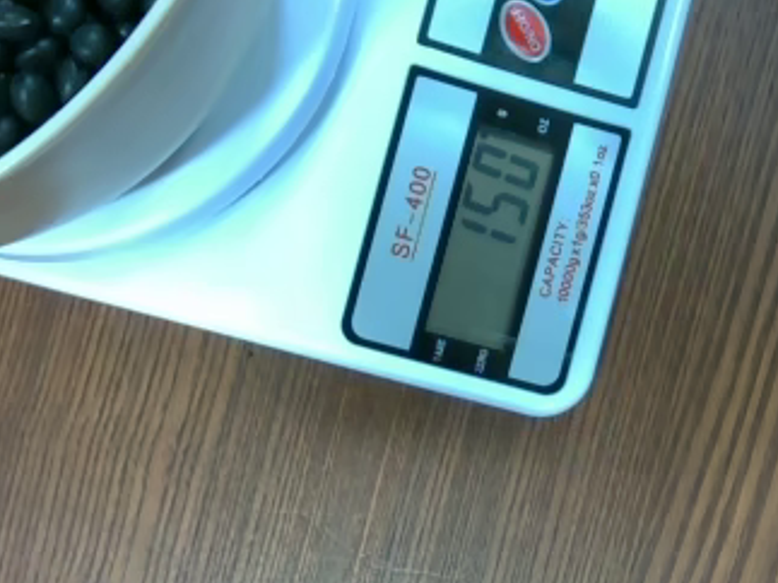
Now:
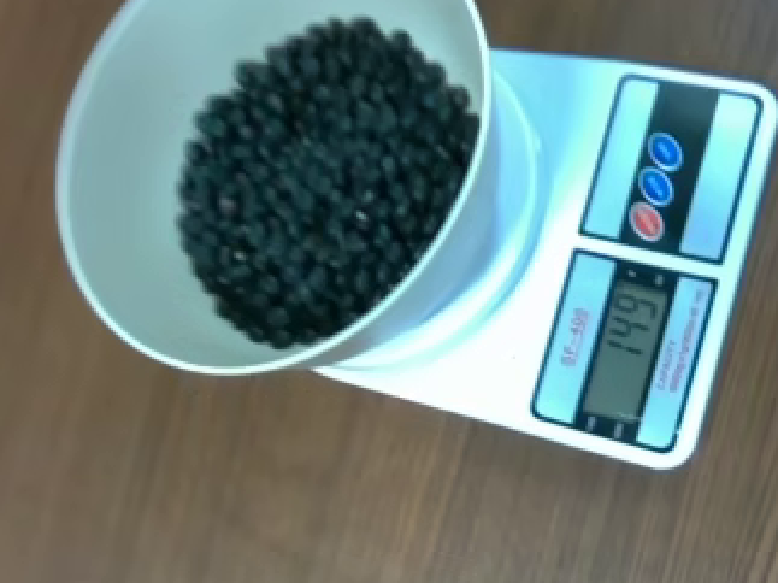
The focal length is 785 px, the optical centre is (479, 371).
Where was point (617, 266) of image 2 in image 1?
[480, 99]
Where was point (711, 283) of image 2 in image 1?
[620, 134]
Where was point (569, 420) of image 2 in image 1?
[405, 345]
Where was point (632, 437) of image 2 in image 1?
[501, 370]
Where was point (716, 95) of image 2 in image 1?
out of view
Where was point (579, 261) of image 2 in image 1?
[419, 88]
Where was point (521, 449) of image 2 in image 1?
[324, 385]
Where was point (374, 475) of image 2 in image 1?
[84, 428]
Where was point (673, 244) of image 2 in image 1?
[565, 70]
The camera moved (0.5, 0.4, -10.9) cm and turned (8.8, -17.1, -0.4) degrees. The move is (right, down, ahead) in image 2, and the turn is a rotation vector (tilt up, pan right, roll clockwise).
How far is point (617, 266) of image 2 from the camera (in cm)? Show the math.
In image 1: (480, 99)
Lens distortion: small
Corrected for the turn = (480, 99) rotated by (-8.8, 17.1, 0.4) degrees = (719, 221)
Parallax in x = 719 - 617 = 102 px
Pixels from centre = 719 - 479 = 240 px
Depth = (focal length * move right - pixels from centre * move ahead) / parallax = (785 * 0.5 - 240 * (-10.9)) / 102 = (392.5 - (-2616)) / 102 = 3008.5 / 102 = 29.5 cm
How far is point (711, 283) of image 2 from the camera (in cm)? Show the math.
In image 1: (620, 134)
Lens distortion: small
Corrected for the turn = (620, 134) rotated by (-8.8, 17.1, 0.4) degrees = (875, 246)
Parallax in x = 875 - 711 = 164 px
Pixels from centre = 875 - 479 = 396 px
Depth = (focal length * move right - pixels from centre * move ahead) / parallax = (785 * 0.5 - 396 * (-10.9)) / 164 = (392.5 - (-4316.4)) / 164 = 4708.9 / 164 = 28.7 cm
